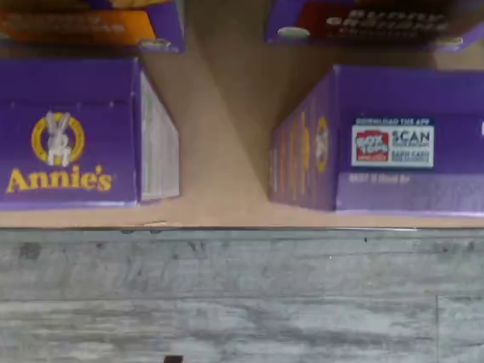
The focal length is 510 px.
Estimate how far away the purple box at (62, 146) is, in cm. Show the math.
Real size ≈ 4.5 cm
Edges: (62, 60), (62, 207)
Size in pixels = 207 - 60 = 147 px
Distance = focal length × real size / size in pixels = 510 × 4.5 / 147 = 15.6 cm
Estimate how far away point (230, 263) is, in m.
0.422
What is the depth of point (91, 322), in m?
0.417
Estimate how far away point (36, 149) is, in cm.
15.4
